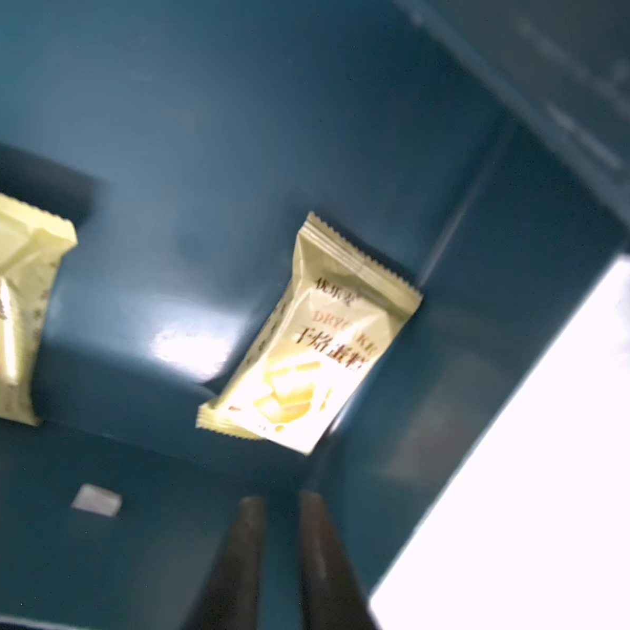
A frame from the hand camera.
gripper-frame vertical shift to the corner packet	Up: 2.0 cm.
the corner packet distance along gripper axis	5.4 cm.
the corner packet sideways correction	Right: 0.9 cm.
